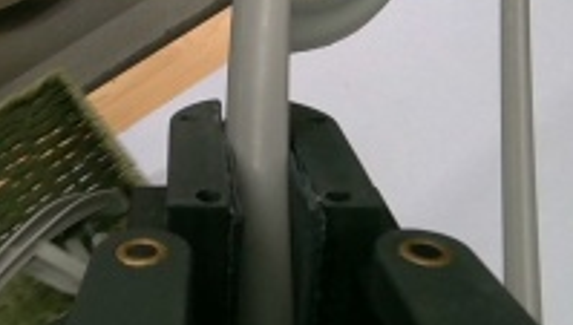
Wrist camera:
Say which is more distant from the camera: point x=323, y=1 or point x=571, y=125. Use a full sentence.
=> Looking at point x=323, y=1 and point x=571, y=125, the one further back is point x=571, y=125.
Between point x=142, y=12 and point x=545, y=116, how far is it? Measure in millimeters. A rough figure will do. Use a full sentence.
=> Point x=142, y=12 lies at a distance from point x=545, y=116 of about 1465 millimetres.
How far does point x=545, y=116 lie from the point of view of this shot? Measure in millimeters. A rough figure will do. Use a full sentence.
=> In camera coordinates, point x=545, y=116 has a depth of 428 millimetres.
